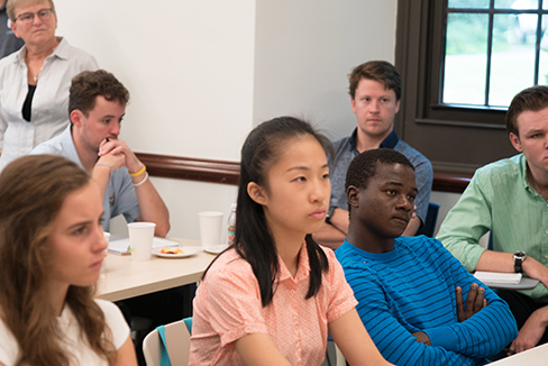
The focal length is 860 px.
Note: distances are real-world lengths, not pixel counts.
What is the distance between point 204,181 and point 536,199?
163 cm

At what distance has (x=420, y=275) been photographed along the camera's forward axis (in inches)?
96.5

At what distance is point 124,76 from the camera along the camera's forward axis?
175 inches

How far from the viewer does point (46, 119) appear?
14.1 feet

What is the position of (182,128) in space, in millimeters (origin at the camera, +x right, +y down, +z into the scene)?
(-459, -273, 4297)

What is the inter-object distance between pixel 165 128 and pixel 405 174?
2160 mm

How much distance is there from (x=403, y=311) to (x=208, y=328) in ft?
2.26

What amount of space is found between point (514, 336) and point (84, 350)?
1.38 meters

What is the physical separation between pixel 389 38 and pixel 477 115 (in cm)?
63

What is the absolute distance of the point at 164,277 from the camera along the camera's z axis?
9.26 ft

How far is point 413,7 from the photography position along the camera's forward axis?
4.55 m

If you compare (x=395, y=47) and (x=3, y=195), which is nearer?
(x=3, y=195)

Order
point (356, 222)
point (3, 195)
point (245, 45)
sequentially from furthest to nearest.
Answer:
point (245, 45) → point (356, 222) → point (3, 195)

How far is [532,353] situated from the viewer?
2168 millimetres

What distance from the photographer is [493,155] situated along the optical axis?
437cm

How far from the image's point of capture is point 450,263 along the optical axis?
2.57 m

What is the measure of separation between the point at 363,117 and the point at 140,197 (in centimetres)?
108

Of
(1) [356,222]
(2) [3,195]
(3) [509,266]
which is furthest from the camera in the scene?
(3) [509,266]

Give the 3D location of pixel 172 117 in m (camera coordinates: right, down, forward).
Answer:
(-0.51, -0.33, 4.32)

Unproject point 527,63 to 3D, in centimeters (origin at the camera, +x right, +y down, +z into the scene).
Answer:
(125, -59, 429)

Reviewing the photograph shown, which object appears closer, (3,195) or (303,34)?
(3,195)

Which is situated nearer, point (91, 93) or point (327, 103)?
point (91, 93)

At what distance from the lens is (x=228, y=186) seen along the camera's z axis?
4175 mm
